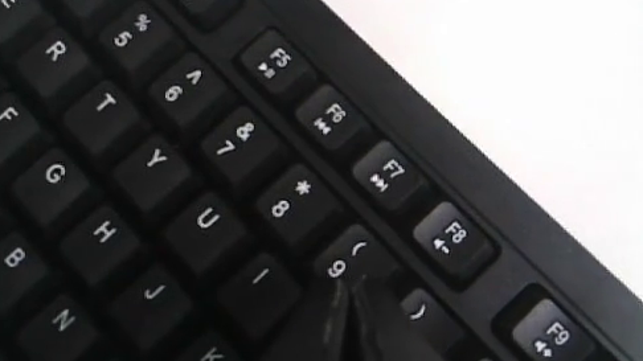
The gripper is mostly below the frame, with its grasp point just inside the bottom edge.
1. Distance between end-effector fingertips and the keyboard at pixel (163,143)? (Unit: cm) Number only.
6.6
